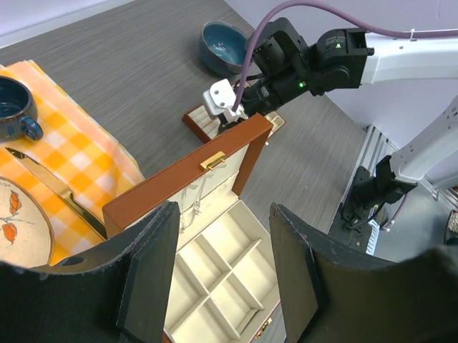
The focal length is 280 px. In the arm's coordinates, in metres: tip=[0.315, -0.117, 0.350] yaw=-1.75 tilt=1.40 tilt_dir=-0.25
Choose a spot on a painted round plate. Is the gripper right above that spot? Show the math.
Painted round plate: pixel (26, 230)
Where the gripper would land: (137, 284)
Gap right in the image ≈ -0.156 m
Gap up in the image ≈ 0.059 m
Image right, in the arm's axes = (cos(yaw), sin(yaw)) = (cos(-1.75), sin(-1.75)) = (-0.178, -0.984)
Image up, in the arm's axes = (-sin(yaw), cos(yaw)) = (0.984, -0.178)
Move = gap right × image right + gap up × image up = -0.156 × (-0.178, -0.984) + 0.059 × (0.984, -0.178) = (0.086, 0.143) m
New position = tip + move = (0.315, -0.117) + (0.086, 0.143) = (0.401, 0.026) m
Length of the move = √(0.086² + 0.143²) = 0.167 m
Lined up (within 0.02 m)? 0.167 ≥ 0.02, so no
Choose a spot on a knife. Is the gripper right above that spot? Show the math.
Knife: pixel (36, 168)
Where the gripper would land: (137, 284)
Gap right in the image ≈ -0.174 m
Gap up in the image ≈ 0.156 m
Image right, in the arm's axes = (cos(yaw), sin(yaw)) = (cos(-1.75), sin(-1.75)) = (-0.178, -0.984)
Image up, in the arm's axes = (-sin(yaw), cos(yaw)) = (0.984, -0.178)
Move = gap right × image right + gap up × image up = -0.174 × (-0.178, -0.984) + 0.156 × (0.984, -0.178) = (0.184, 0.143) m
New position = tip + move = (0.315, -0.117) + (0.184, 0.143) = (0.499, 0.026) m
Length of the move = √(0.184² + 0.143²) = 0.233 m
Lined up (within 0.02 m)? 0.233 ≥ 0.02, so no
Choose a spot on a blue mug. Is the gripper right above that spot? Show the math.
Blue mug: pixel (13, 117)
Where the gripper would land: (137, 284)
Gap right in the image ≈ -0.205 m
Gap up in the image ≈ 0.198 m
Image right, in the arm's axes = (cos(yaw), sin(yaw)) = (cos(-1.75), sin(-1.75)) = (-0.178, -0.984)
Image up, in the arm's axes = (-sin(yaw), cos(yaw)) = (0.984, -0.178)
Move = gap right × image right + gap up × image up = -0.205 × (-0.178, -0.984) + 0.198 × (0.984, -0.178) = (0.231, 0.166) m
New position = tip + move = (0.315, -0.117) + (0.231, 0.166) = (0.546, 0.049) m
Length of the move = √(0.231² + 0.166²) = 0.284 m
Lined up (within 0.02 m)? 0.284 ≥ 0.02, so no
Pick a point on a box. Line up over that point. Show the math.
Box: pixel (223, 298)
Where the gripper would land: (137, 284)
Gap right in the image ≈ 0.141 m
Gap up in the image ≈ -0.013 m
Image right, in the arm's axes = (cos(yaw), sin(yaw)) = (cos(-1.75), sin(-1.75)) = (-0.178, -0.984)
Image up, in the arm's axes = (-sin(yaw), cos(yaw)) = (0.984, -0.178)
Move = gap right × image right + gap up × image up = 0.141 × (-0.178, -0.984) + (-0.013) × (0.984, -0.178) = (-0.038, -0.136) m
New position = tip + move = (0.315, -0.117) + (-0.038, -0.136) = (0.277, -0.253) m
Length of the move = √((-0.038)² + (-0.136)²) = 0.141 m
Already lined up (within 0.02 m)? 0.141 ≥ 0.02, so no
